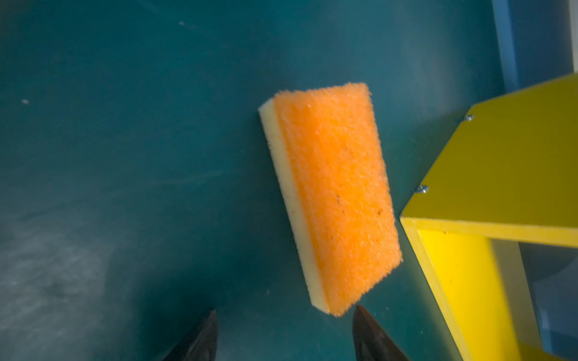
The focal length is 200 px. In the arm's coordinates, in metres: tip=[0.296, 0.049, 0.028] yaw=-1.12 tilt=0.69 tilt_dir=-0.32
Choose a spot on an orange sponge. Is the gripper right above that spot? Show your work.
Orange sponge: pixel (331, 200)
Where the gripper would land: (262, 299)
Gap right in the picture ≈ 0.033 m
Gap up in the picture ≈ 0.051 m
Picture right, in the arm's axes = (cos(yaw), sin(yaw)) = (cos(-1.12), sin(-1.12)) = (0.436, -0.900)
Picture up, in the arm's axes = (-sin(yaw), cos(yaw)) = (0.900, 0.436)
Move = gap right × picture right + gap up × picture up = 0.033 × (0.436, -0.900) + 0.051 × (0.900, 0.436) = (0.060, -0.007) m
Goal = tip + move = (0.296, 0.049) + (0.060, -0.007) = (0.356, 0.042) m
Length of the move = √(0.060² + (-0.007)²) = 0.060 m
Lined up (within 0.02 m)? 0.060 ≥ 0.02, so no
